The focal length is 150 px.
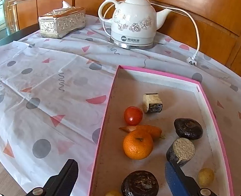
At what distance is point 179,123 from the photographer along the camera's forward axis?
0.219 meters

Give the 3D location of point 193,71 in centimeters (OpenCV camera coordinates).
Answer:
(19.5, -7.6, 36.3)

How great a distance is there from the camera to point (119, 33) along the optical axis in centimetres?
44.5

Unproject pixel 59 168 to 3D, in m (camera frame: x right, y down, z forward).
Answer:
(-0.083, 0.091, 0.170)

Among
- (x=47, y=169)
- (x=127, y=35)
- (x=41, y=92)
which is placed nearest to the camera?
(x=47, y=169)

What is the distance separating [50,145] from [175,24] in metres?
0.549

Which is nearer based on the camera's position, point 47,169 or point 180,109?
point 47,169

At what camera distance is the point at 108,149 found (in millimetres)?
197

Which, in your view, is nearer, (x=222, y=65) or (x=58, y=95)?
(x=58, y=95)

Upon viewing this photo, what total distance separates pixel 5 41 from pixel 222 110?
0.890 m

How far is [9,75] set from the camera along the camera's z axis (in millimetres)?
318

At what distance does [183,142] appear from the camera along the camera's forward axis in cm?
18.6

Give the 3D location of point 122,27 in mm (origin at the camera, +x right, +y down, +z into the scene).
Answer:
(8, -219, 423)

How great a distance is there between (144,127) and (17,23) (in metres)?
1.503

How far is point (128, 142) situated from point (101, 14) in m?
0.457

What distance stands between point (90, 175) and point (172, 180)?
118 millimetres

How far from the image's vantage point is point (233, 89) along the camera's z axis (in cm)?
35.3

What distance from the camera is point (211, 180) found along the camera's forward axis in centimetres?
15.2

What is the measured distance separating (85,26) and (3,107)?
1.647 feet

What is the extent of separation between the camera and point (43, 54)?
0.404 m

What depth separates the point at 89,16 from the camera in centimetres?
63.8

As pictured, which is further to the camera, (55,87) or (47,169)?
(55,87)

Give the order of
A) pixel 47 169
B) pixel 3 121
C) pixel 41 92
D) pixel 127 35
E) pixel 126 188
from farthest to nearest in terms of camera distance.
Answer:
pixel 127 35 > pixel 41 92 > pixel 3 121 > pixel 47 169 > pixel 126 188
